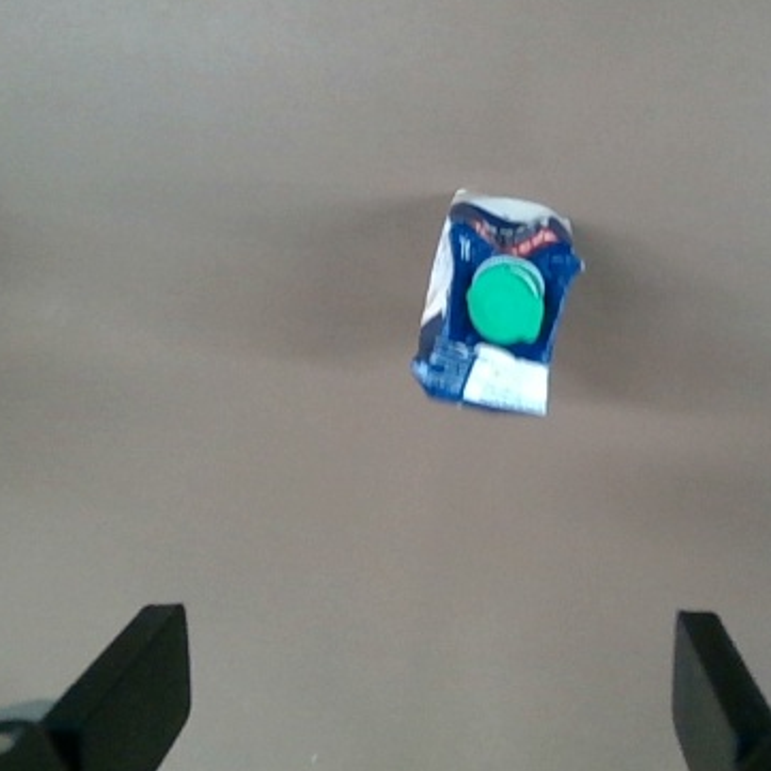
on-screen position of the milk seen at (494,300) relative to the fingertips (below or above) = above
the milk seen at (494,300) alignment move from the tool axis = 1.3 centimeters right, 5.1 centimeters up
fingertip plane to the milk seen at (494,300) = 19.1 centimeters
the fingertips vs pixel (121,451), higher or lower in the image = lower
